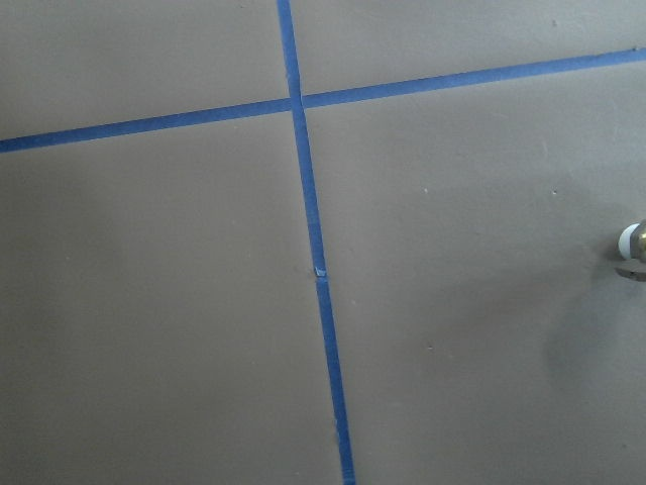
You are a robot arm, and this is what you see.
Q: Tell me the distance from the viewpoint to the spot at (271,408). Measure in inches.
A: 14.6
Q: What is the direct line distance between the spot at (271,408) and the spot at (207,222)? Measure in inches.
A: 6.1
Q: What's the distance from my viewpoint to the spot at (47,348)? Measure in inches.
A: 14.5
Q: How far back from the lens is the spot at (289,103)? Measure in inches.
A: 14.3
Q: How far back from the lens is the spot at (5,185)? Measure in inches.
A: 14.3
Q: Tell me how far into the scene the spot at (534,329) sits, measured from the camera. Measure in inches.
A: 14.6
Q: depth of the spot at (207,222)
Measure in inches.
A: 14.4
